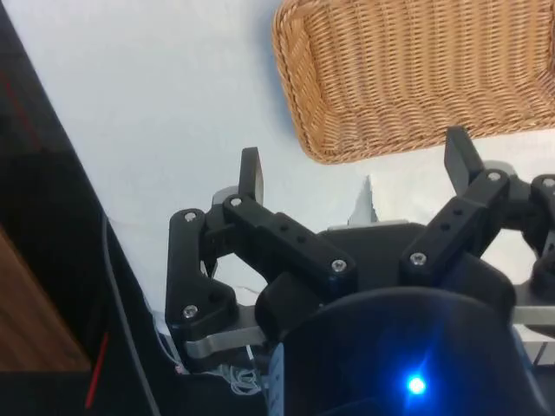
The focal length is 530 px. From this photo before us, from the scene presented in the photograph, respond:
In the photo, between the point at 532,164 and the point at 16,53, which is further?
the point at 16,53

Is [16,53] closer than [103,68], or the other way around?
[103,68]

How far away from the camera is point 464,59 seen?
55.5 cm

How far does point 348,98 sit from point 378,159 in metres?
0.109

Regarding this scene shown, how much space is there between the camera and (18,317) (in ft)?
3.292

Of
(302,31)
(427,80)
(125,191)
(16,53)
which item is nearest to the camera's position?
(302,31)

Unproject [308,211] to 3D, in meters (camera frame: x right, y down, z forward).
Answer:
(0.041, -0.008, 0.738)

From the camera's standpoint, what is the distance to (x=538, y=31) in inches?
20.99

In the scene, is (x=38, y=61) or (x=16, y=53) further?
(x=16, y=53)

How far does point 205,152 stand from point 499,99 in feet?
1.137

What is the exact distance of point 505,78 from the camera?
0.571 metres

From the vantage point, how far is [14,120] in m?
1.546

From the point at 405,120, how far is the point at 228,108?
203 mm

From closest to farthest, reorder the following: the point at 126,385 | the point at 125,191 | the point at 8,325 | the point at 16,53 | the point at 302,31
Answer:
the point at 302,31, the point at 125,191, the point at 8,325, the point at 126,385, the point at 16,53

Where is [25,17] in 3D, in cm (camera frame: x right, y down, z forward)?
(-26.3, -20.7, 55.1)

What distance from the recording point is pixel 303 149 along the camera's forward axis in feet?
1.892

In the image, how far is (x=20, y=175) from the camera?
1618 millimetres

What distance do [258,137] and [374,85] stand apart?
15.4cm

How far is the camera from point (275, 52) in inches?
19.59

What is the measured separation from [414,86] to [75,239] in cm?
119.4

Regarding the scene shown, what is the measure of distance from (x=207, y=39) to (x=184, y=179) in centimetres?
20.5

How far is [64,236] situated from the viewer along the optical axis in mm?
1516

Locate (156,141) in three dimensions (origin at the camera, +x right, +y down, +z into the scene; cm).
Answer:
(-15.3, -9.5, 65.9)
